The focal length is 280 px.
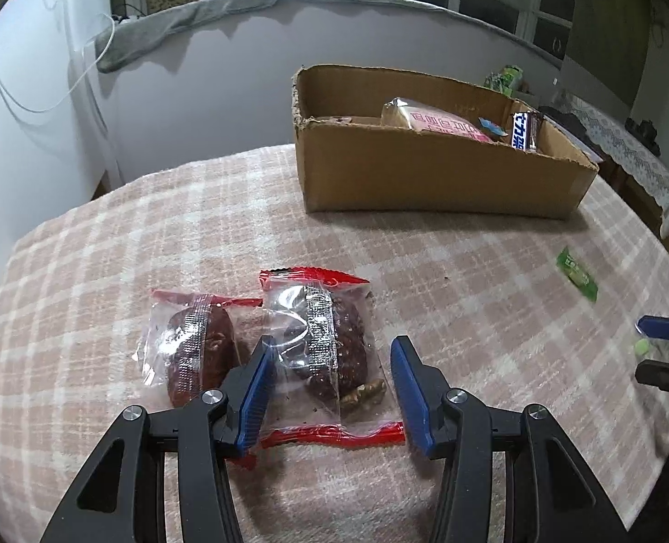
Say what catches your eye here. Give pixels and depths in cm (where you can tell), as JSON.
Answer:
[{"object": "green sachet", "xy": [577, 273], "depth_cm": 15.5}, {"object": "checked tablecloth", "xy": [478, 295], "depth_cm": 14.8}, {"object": "cardboard box", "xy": [432, 185], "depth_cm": 16.6}, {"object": "clear snack packet", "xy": [329, 350]}]

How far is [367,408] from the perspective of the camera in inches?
4.32

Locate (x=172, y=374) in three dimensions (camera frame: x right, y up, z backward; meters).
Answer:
(-0.060, -0.038, -0.088)

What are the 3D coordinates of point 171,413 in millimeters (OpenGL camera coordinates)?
(-50, -44, -69)

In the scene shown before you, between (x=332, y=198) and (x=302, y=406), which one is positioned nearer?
(x=302, y=406)

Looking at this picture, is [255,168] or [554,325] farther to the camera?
[255,168]

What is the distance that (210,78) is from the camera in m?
0.45

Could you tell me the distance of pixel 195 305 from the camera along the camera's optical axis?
4.14 inches

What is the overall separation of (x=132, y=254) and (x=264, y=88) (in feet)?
1.77

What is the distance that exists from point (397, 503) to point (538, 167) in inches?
8.36

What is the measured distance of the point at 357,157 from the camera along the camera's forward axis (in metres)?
0.15

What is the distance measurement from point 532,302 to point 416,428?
0.13 m

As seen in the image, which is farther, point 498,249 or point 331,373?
point 498,249

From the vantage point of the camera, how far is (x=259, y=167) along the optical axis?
21.8 cm

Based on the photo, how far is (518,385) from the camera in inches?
4.43

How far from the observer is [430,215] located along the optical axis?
0.615 feet

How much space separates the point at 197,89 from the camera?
1.515 ft

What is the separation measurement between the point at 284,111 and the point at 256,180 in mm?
489
